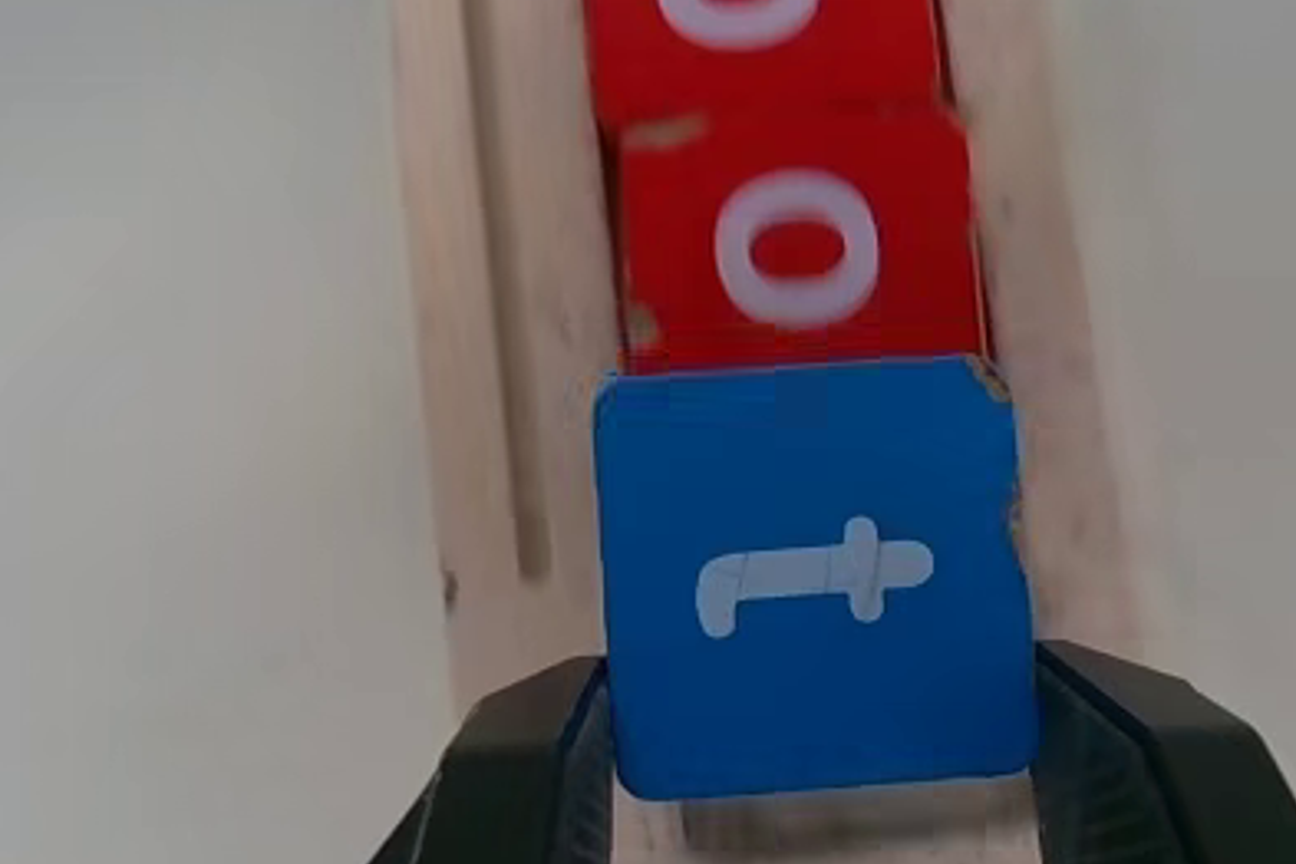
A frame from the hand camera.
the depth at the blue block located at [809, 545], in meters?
0.094
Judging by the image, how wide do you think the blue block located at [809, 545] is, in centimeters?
3.0
